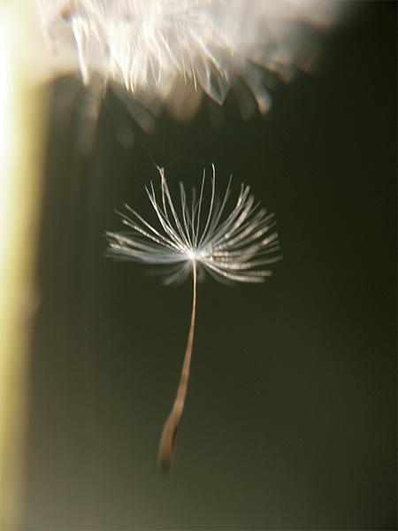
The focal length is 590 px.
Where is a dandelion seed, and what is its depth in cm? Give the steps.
Location: (198, 255)
Edges: (161, 467), (214, 167)
Span in pixels = √((214 - 161)² + (467 - 167)²) = 305 px
Real span ≈ 1.6 cm
Depth = focal length · real span / span in pixels = 590 · 1.6 / 305 = 3.1 cm
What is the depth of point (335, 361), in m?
0.032
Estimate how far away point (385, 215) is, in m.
0.032
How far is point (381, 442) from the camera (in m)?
0.032
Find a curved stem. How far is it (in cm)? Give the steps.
Location: (179, 398)
Edges: (164, 473), (195, 262)
Span in pixels = √((195 - 164)² + (473 - 262)²) = 213 px
Real span ≈ 1.0 cm
Depth = focal length · real span / span in pixels = 590 · 1.0 / 213 = 2.8 cm
